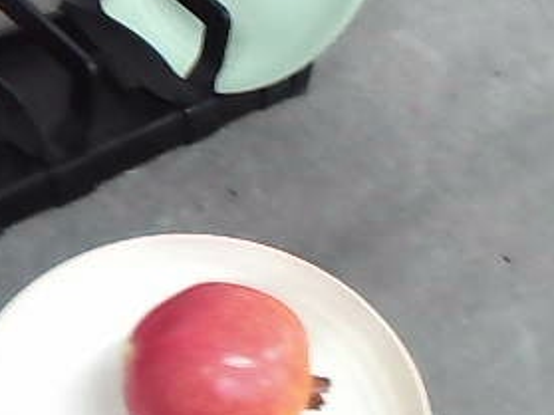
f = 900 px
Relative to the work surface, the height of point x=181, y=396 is 2 inches.
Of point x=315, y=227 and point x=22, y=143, point x=315, y=227 is lower.
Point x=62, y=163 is 1 inch above the work surface.
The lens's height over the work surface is 15 inches.
